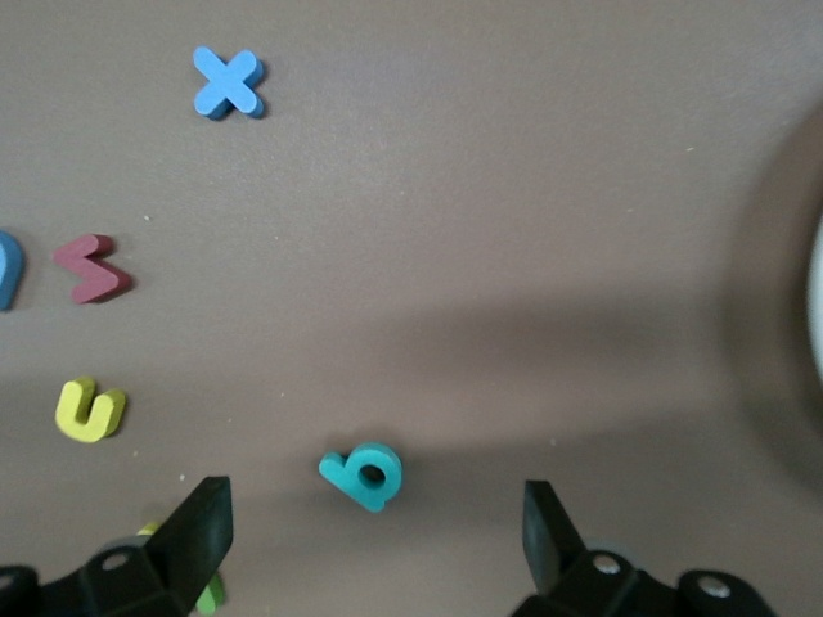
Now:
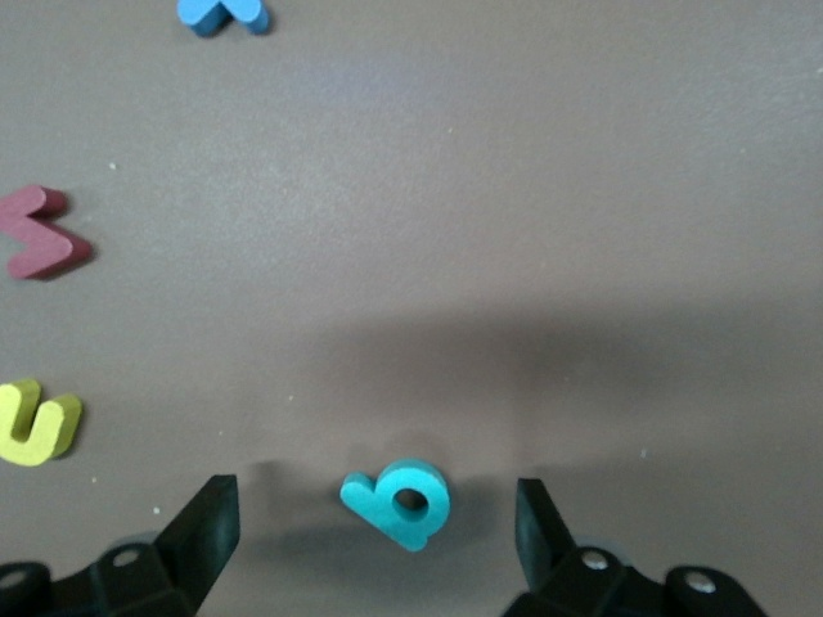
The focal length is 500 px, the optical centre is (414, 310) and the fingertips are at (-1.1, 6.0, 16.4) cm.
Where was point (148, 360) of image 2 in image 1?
[175, 364]
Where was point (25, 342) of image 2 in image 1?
[83, 350]
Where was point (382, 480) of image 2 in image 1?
[351, 458]
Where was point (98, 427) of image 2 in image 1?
[137, 414]
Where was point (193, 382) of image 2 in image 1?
[209, 381]
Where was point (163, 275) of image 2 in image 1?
[186, 299]
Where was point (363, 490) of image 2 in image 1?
[336, 466]
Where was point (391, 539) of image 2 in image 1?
[357, 502]
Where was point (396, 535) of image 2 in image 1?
[361, 500]
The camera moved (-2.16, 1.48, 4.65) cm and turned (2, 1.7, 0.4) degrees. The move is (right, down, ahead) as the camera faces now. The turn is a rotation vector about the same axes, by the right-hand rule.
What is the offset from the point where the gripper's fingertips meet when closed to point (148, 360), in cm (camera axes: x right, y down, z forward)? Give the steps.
Same point in image 1: (175, 364)
Lens distortion: small
With the camera's turn undone = (175, 364) rotated by (-2, -1.7, -0.4) degrees = (156, 384)
Shift in y = 384 - 360 = 24 px
Pixels from centre = 384 - 310 = 74 px
Depth = (focal length × move down - pixels from centre × move ahead) / shift = (500 × 1.48 - 74 × 4.65) / 24 = (740 - 344.1) / 24 = 395.9 / 24 = 16.5 cm
Right of the camera = (x - centre x) × depth / focal length = (148 - 414) × 16.5 / 500 = -8.8 cm
Down from the camera = (y - centre y) × depth / focal length = (360 - 310) × 16.5 / 500 = 1.6 cm
From the fingertips = (right, down, depth) - fingertips = (-8.8, 1.6, 16.5) - (-1.1, 6.0, 16.4) = (-7.7, -4.4, 0.1) cm
Between the fingers? no
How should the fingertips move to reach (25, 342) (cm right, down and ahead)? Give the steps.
Same point in image 1: (83, 350)
Lens distortion: small
With the camera's turn undone = (83, 350) rotated by (-2, -1.7, -0.4) degrees = (60, 371)
Shift in x = 60 - 25 = 35 px
Pixels from centre = 60 - 414 = -354 px
Depth = (focal length × move right - pixels from centre × move ahead) / shift = (500 × (-2.16) - (-354) × 4.65) / 35 = (-1080 - (-1646.1)) / 35 = 566.1 / 35 = 16.2 cm
Right of the camera ≈ -12.8 cm
Down from the camera ≈ 1.1 cm
From the fingertips = (right, down, depth) - fingertips = (-12.8, 1.1, 16.2) - (-1.1, 6.0, 16.4) = (-11.7, -4.9, -0.2) cm
Between the fingers? no
